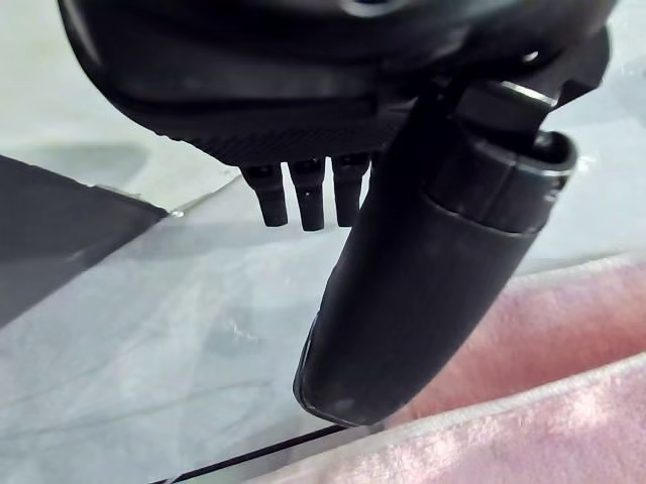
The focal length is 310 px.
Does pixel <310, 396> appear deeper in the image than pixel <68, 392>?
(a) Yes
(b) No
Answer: b
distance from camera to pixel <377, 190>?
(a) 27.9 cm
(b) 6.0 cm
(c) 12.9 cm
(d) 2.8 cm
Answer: b
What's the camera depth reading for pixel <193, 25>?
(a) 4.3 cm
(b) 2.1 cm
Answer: a
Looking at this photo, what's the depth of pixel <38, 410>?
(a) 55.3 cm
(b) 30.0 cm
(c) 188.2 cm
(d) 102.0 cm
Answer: b
